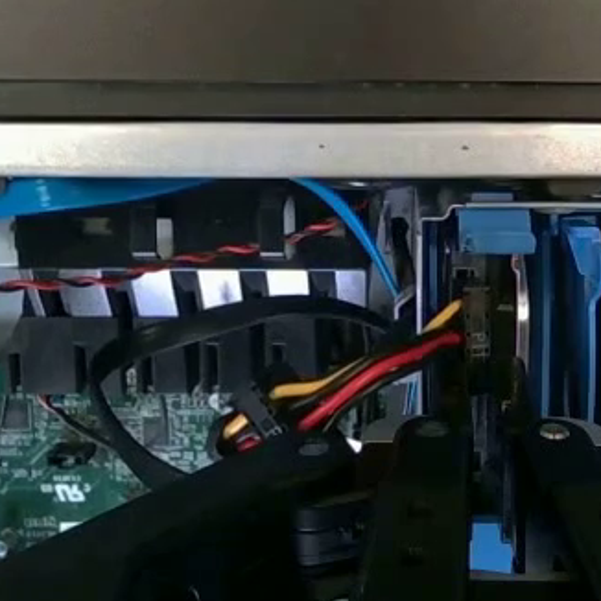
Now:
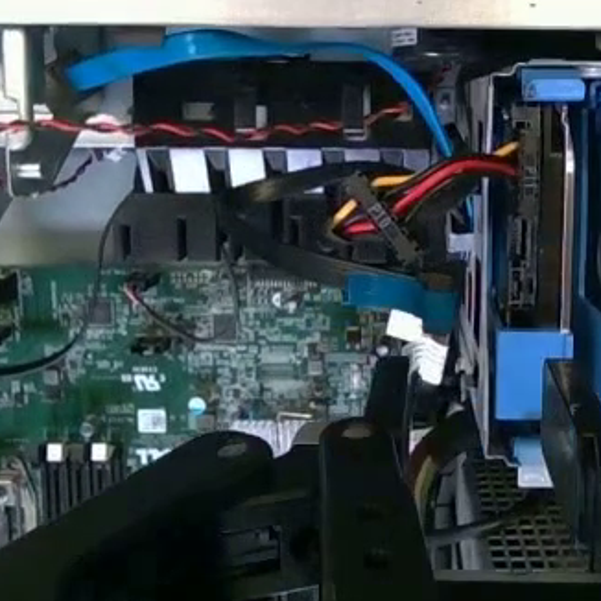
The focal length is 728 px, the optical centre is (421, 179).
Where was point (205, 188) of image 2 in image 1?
[106, 312]
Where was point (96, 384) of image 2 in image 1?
[13, 495]
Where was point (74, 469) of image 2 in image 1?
out of view
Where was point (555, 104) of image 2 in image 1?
[502, 255]
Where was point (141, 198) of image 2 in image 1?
[32, 322]
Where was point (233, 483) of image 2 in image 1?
on the gripper
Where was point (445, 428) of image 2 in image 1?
hidden
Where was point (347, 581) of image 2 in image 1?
on the gripper
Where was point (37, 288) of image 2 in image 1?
out of view
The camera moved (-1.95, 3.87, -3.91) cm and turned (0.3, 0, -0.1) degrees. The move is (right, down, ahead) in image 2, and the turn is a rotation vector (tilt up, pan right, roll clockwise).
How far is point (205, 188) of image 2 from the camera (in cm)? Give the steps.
In image 1: (106, 312)
Lens distortion: small
Corrected for the turn = (106, 312) rotated by (-0.3, 0, 0.1) degrees = (105, 315)
Parallax in y = 315 − 188 = 127 px
Pixels from centre = 315 − 179 = 136 px
Depth = (focal length × move down − pixels from centre × move ahead) / parallax = (728 × 3.87 − 136 × (-3.91)) / 127 = (2817.36 − (-531.76)) / 127 = 3349.12 / 127 = 26.4 cm
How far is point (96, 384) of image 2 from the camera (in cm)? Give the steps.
In image 1: (13, 495)
Lens distortion: too large to triangulate
Depth ≈ 34.7 cm
